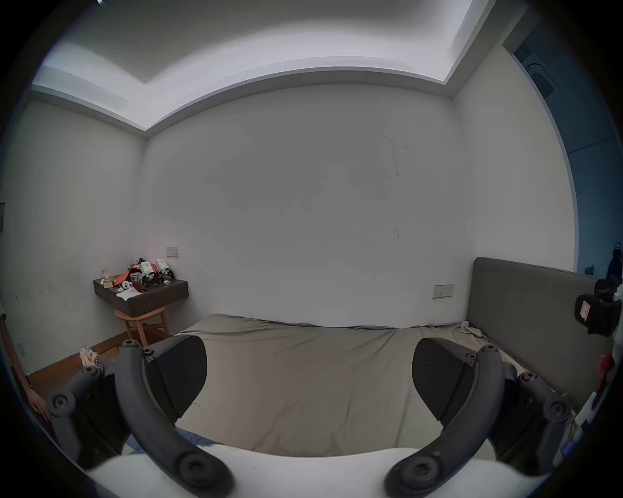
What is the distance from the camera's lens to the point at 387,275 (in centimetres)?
112.4

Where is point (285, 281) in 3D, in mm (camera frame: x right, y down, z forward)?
(-177, 217, 1221)

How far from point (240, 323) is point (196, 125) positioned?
1.790 m

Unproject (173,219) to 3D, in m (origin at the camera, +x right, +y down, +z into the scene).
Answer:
(-1.225, -0.267, 1.327)

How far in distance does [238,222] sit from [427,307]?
4.826ft

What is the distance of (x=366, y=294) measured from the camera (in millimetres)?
1152

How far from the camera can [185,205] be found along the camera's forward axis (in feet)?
4.260

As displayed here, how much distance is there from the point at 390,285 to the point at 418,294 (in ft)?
0.727

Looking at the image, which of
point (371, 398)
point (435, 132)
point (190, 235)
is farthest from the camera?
point (190, 235)

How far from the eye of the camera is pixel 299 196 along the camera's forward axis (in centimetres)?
116.7

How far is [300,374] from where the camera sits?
0.703m

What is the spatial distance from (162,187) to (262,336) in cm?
163.4

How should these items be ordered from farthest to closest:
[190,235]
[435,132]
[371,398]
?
1. [190,235]
2. [435,132]
3. [371,398]

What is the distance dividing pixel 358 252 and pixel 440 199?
695 millimetres

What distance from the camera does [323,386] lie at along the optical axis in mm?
624

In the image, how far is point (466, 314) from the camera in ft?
3.410

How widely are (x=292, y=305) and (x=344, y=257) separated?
19.15 inches

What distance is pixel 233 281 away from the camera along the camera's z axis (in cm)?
127.7

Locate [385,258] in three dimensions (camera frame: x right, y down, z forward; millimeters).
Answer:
(470, 57, 1120)

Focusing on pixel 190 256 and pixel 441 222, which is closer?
pixel 441 222

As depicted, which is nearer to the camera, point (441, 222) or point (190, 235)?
point (441, 222)

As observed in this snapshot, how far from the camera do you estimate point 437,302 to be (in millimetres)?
1084

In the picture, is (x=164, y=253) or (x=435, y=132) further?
(x=164, y=253)
